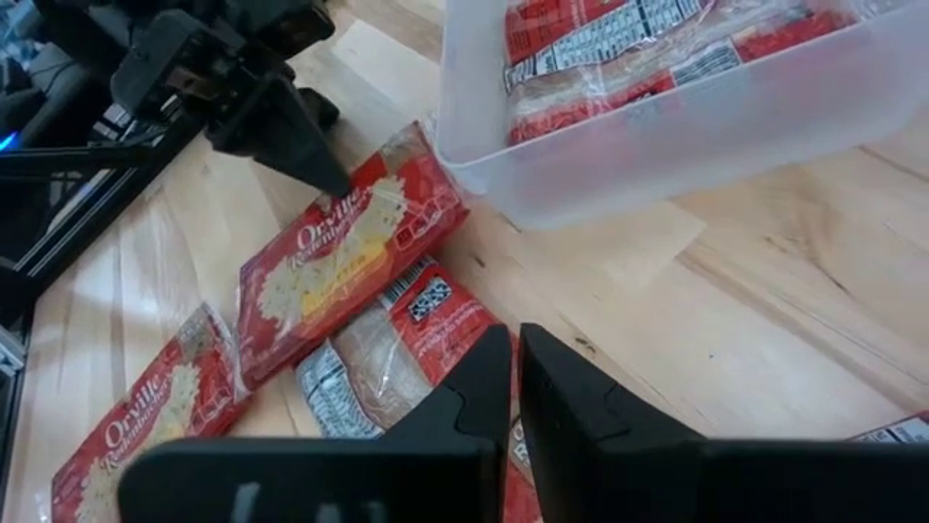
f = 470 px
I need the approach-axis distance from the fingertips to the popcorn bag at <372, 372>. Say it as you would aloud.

ten centimetres

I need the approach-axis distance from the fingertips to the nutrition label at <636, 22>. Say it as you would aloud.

twenty centimetres

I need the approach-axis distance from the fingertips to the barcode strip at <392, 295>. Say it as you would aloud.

thirteen centimetres

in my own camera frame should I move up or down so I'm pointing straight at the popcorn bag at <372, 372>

down

